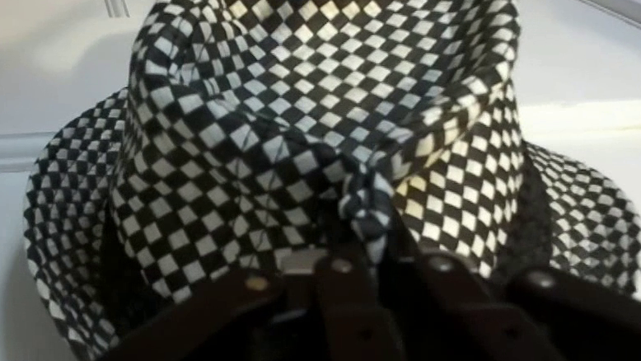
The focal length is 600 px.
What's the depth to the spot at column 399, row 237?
14.6 cm
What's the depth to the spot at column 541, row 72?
50.3 cm
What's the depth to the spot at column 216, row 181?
16.5 cm
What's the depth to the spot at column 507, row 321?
10.5 cm
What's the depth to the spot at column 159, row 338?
10.1 cm
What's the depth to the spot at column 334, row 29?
23.6 cm
